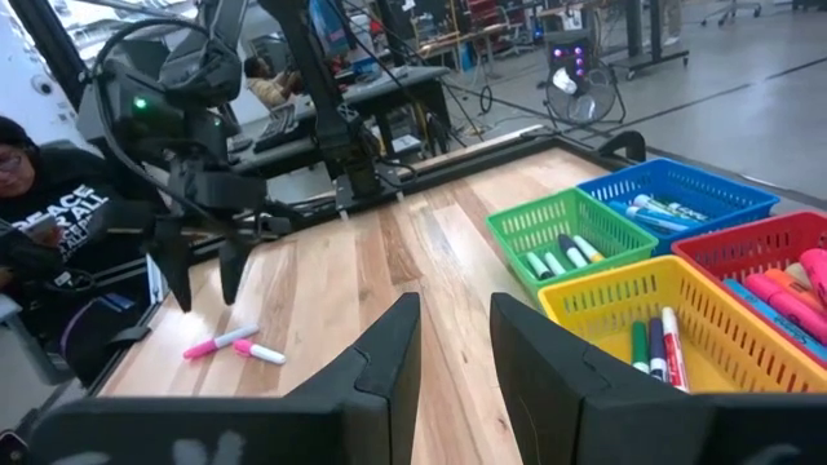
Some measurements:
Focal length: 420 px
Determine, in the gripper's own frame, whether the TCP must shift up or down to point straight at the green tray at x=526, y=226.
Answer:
Down
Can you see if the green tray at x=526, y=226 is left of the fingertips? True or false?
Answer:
False
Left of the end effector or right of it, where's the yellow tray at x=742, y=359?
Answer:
Right
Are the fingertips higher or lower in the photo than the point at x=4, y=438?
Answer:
Higher
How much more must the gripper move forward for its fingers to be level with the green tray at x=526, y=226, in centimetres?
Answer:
Approximately 35.7 centimetres
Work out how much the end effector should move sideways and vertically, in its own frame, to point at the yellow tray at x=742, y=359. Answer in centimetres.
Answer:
Right: 20.0 centimetres and down: 11.3 centimetres
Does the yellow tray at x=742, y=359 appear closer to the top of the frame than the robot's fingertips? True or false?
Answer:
False
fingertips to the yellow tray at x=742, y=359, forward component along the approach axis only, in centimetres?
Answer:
Approximately 12.5 centimetres
